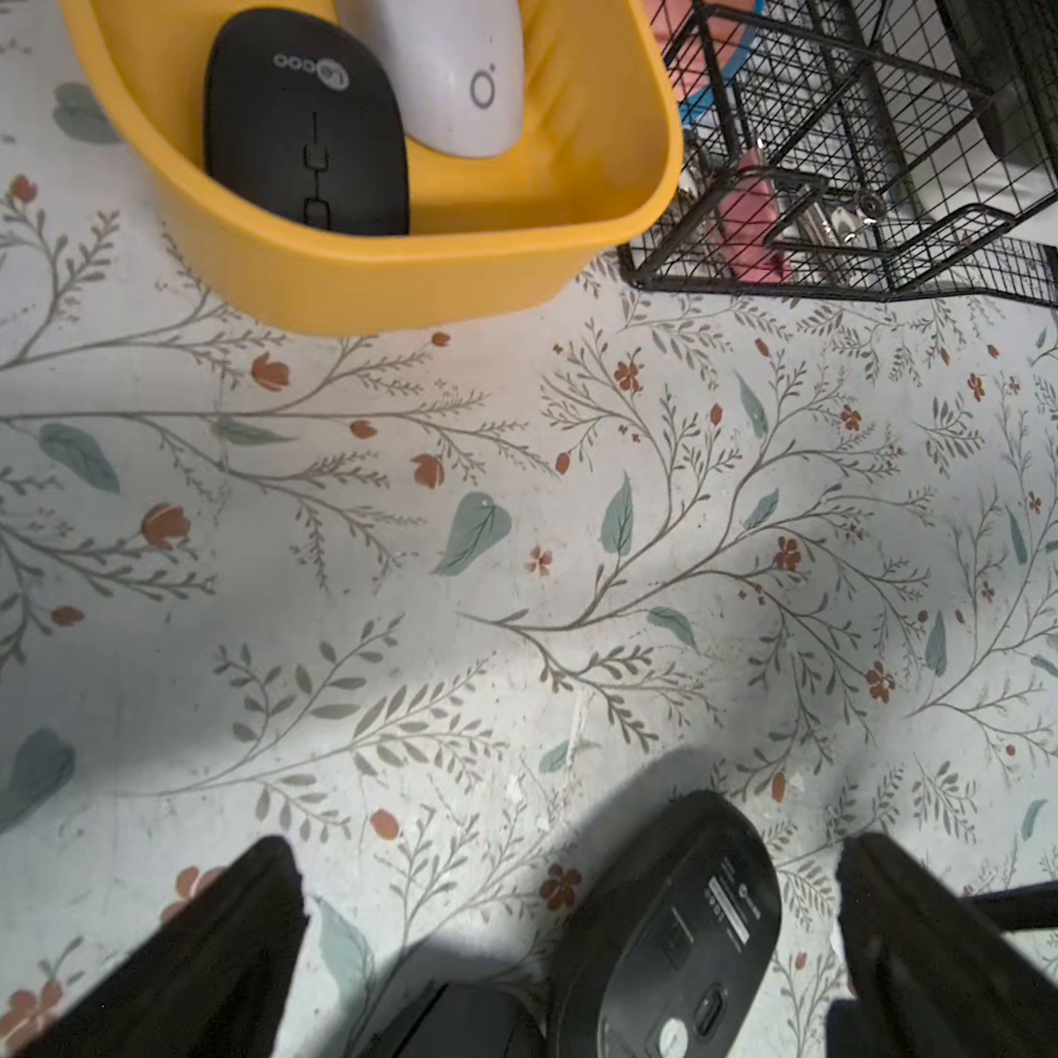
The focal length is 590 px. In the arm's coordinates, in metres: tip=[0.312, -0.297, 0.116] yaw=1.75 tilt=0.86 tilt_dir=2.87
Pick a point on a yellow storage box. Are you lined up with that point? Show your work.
Yellow storage box: at (406, 275)
Where the gripper would land if lowered vertically: (418, 791)
Offset right in the image ≈ -0.025 m
Offset up in the image ≈ 0.124 m
Image right, in the arm's axes = (cos(yaw), sin(yaw)) = (cos(1.75), sin(1.75)) = (-0.178, 0.984)
Image up, in the arm's axes = (-sin(yaw), cos(yaw)) = (-0.984, -0.178)
Move = offset right × image right + offset up × image up = -0.025 × (-0.178, 0.984) + 0.124 × (-0.984, -0.178) = (-0.118, -0.047) m
New position = tip + move = (0.312, -0.297) + (-0.118, -0.047) = (0.194, -0.344) m
Distance to move = √((-0.118)² + (-0.047)²) = 0.127 m
Lined up (within 0.02 m)? 0.127 ≥ 0.02, so no
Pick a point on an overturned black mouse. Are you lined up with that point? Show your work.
Overturned black mouse: at (671, 935)
Where the gripper would land if lowered vertically: (418, 791)
Offset right in the image ≈ 0.070 m
Offset up in the image ≈ -0.037 m
Image right, in the arm's axes = (cos(yaw), sin(yaw)) = (cos(1.75), sin(1.75)) = (-0.178, 0.984)
Image up, in the arm's axes = (-sin(yaw), cos(yaw)) = (-0.984, -0.178)
Move = offset right × image right + offset up × image up = 0.070 × (-0.178, 0.984) + (-0.037) × (-0.984, -0.178) = (0.024, 0.075) m
New position = tip + move = (0.312, -0.297) + (0.024, 0.075) = (0.336, -0.222) m
Distance to move = √(0.024² + 0.075²) = 0.079 m
Lined up (within 0.02 m)? 0.079 ≥ 0.02, so no
